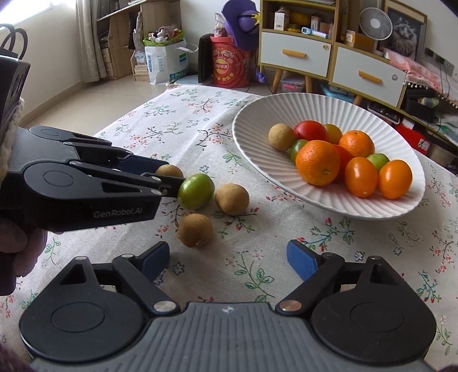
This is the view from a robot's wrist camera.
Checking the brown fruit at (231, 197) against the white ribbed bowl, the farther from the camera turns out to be the white ribbed bowl.
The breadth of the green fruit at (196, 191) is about 32 millimetres.
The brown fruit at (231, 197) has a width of 27 millimetres.
